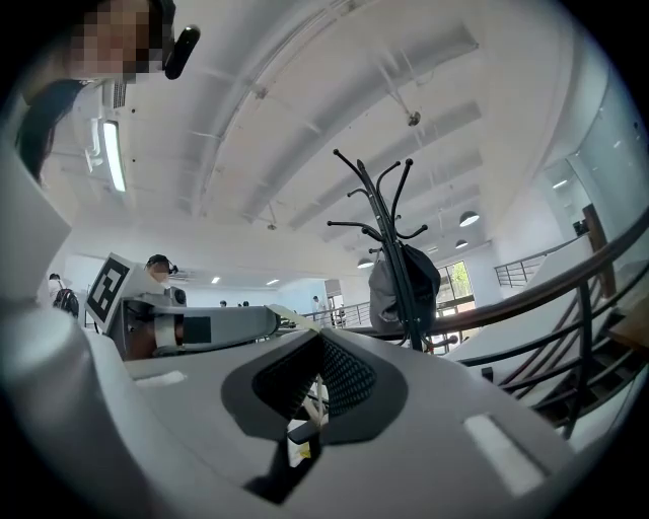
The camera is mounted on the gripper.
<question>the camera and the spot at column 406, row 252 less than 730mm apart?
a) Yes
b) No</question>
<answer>a) Yes</answer>
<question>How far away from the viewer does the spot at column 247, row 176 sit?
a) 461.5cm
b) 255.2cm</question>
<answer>b) 255.2cm</answer>
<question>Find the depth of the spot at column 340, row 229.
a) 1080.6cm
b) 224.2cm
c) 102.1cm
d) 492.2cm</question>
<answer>d) 492.2cm</answer>
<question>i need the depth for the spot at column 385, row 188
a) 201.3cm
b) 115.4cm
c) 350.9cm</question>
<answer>c) 350.9cm</answer>
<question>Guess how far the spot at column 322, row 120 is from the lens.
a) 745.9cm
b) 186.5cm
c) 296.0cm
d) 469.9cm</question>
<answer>b) 186.5cm</answer>
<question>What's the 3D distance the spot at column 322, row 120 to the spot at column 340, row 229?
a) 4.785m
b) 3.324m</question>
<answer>b) 3.324m</answer>
